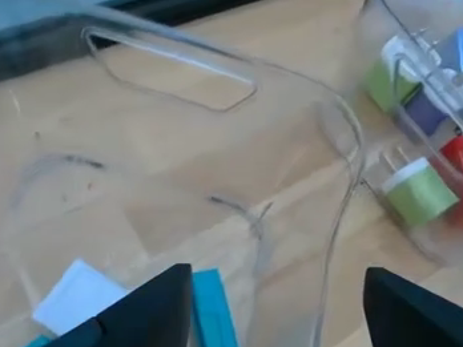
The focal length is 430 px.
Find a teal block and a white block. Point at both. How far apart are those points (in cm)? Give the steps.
Teal block: pixel (217, 338), depth ≈ 20.8 cm
White block: pixel (76, 295), depth ≈ 22.6 cm
Difference in the image plane ≈ 7.7 cm
Depth difference = 22.6 - 20.8 = 1.8 cm
Distance = √(difference in the image plane² + depth difference²) = √(7.7² + 1.8²) = 7.9 cm
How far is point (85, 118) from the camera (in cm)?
27.0
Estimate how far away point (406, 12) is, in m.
0.372
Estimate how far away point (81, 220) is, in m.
0.245
